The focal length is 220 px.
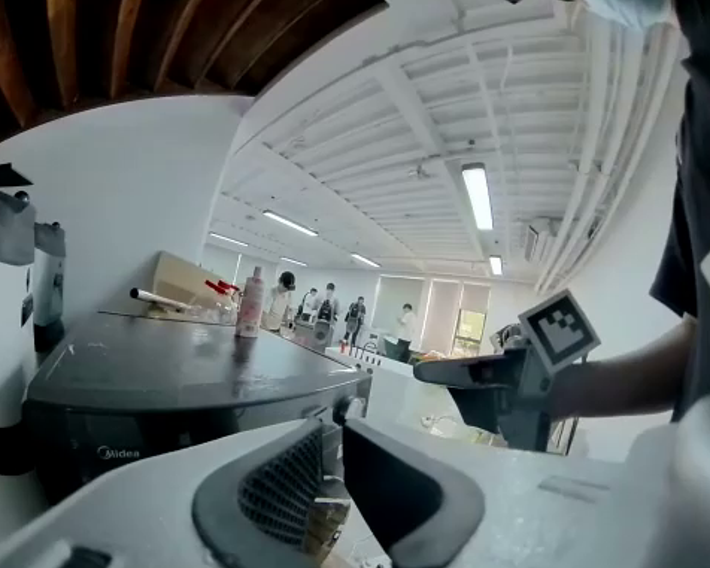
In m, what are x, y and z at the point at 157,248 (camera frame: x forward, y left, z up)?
(1.171, 1.280, 0.273)

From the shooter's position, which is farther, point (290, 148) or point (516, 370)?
point (290, 148)

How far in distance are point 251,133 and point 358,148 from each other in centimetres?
110.6

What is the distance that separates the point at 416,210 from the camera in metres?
3.43

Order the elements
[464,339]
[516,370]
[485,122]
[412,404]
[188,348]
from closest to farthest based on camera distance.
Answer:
1. [516,370]
2. [188,348]
3. [485,122]
4. [412,404]
5. [464,339]

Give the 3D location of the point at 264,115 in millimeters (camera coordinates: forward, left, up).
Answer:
(1577, 704, 1415)

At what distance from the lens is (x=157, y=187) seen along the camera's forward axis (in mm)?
1108

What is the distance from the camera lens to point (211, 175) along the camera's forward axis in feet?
4.65

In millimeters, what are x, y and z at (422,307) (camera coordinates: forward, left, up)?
(4779, -1467, -497)

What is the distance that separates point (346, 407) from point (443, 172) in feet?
7.50

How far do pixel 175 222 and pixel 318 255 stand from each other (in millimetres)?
3540

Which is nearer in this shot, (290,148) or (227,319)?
(227,319)

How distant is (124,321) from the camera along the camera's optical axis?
41.8 centimetres

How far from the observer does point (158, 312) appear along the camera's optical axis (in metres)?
0.71

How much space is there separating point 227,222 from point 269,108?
3.75 metres

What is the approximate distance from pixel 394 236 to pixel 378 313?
1692 mm

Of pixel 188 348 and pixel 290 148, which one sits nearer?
pixel 188 348

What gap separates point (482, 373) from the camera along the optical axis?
19.5cm

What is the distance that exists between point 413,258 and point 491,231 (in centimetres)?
189.5

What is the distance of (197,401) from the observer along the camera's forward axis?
0.690 feet

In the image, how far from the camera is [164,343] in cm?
36.2

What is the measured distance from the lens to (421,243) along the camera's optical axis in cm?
469.2

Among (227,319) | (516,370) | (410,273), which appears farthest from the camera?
(410,273)
